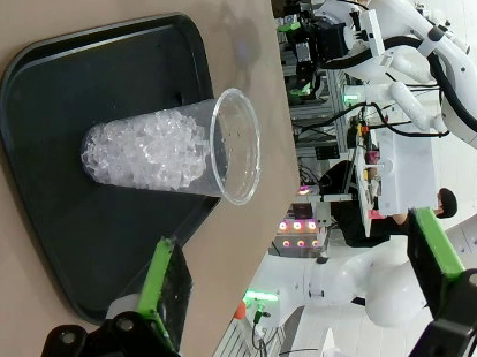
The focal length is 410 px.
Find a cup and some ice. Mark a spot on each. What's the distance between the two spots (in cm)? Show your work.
Cup: at (198, 147), depth ≈ 29.5 cm
Ice: at (158, 150), depth ≈ 30.9 cm
Difference in the image plane ≈ 3.6 cm
Depth difference = 30.9 - 29.5 = 1.4 cm
Distance = √(difference in the image plane² + depth difference²) = √(3.6² + 1.4²) = 3.9 cm
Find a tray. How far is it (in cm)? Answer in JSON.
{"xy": [70, 82], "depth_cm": 33.8}
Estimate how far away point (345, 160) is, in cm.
320.9
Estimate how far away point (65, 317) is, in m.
0.303
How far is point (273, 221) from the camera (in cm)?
82.9
